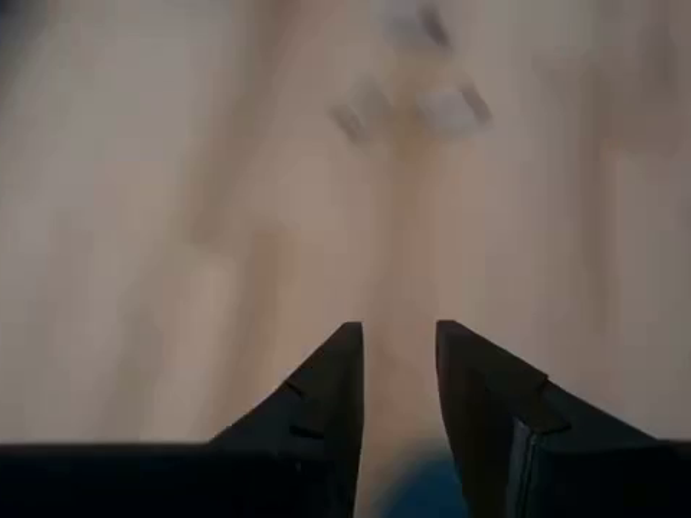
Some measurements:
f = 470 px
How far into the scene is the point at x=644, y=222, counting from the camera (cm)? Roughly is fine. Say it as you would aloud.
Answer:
Twenty-eight centimetres
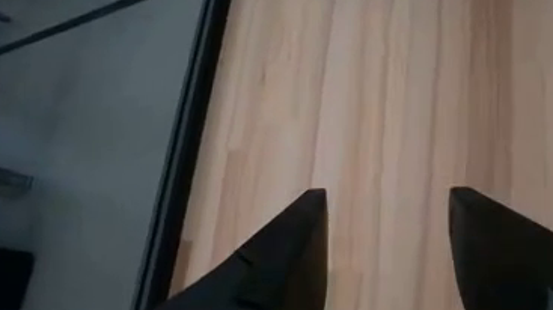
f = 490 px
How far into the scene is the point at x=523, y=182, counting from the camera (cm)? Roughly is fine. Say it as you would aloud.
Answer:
Twenty-six centimetres
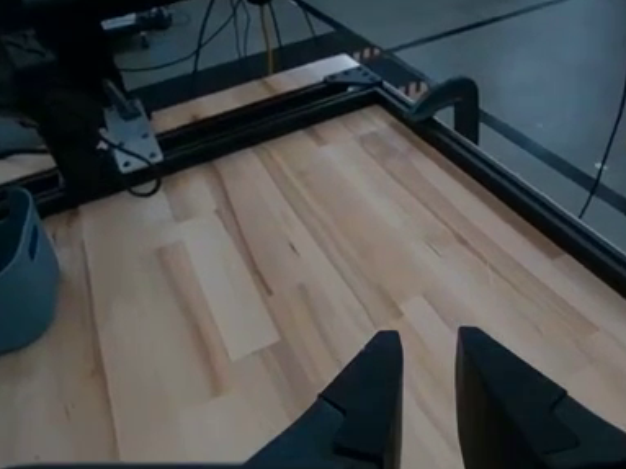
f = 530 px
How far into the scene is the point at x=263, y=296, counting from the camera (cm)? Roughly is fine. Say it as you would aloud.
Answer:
Forty-seven centimetres
